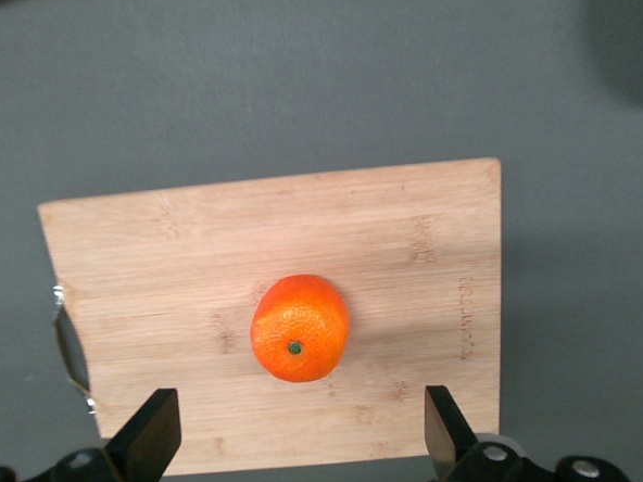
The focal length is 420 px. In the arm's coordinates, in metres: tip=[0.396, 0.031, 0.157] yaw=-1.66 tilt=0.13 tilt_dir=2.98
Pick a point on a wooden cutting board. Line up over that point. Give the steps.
Wooden cutting board: pixel (164, 271)
Going straight down, the gripper lands at: (315, 316)
Gap right in the image ≈ -0.115 m
Gap up in the image ≈ 0.019 m
Image right, in the arm's axes = (cos(yaw), sin(yaw)) = (cos(-1.66), sin(-1.66)) = (-0.089, -0.996)
Image up, in the arm's axes = (-sin(yaw), cos(yaw)) = (0.996, -0.089)
Move = gap right * image right + gap up * image up = -0.115 * (-0.089, -0.996) + 0.019 * (0.996, -0.089) = (0.029, 0.113) m
Goal = tip + move = (0.396, 0.031) + (0.029, 0.113) = (0.425, 0.144) m
Distance to move = sqrt(0.029^2 + 0.113^2) = 0.117 m
Already lined up (within 0.02 m)? 0.117 >= 0.02, so no
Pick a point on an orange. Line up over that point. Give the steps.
Orange: pixel (299, 331)
Going straight down, the gripper lands at: (315, 316)
Gap right in the image ≈ -0.010 m
Gap up in the image ≈ -0.009 m
Image right, in the arm's axes = (cos(yaw), sin(yaw)) = (cos(-1.66), sin(-1.66)) = (-0.089, -0.996)
Image up, in the arm's axes = (-sin(yaw), cos(yaw)) = (0.996, -0.089)
Move = gap right * image right + gap up * image up = -0.010 * (-0.089, -0.996) + (-0.009) * (0.996, -0.089) = (-0.008, 0.011) m
Goal = tip + move = (0.396, 0.031) + (-0.008, 0.011) = (0.388, 0.042) m
Distance to move = sqrt((-0.008)^2 + 0.011^2) = 0.014 m
Already lined up (within 0.02 m)? 0.014 < 0.02, so yes
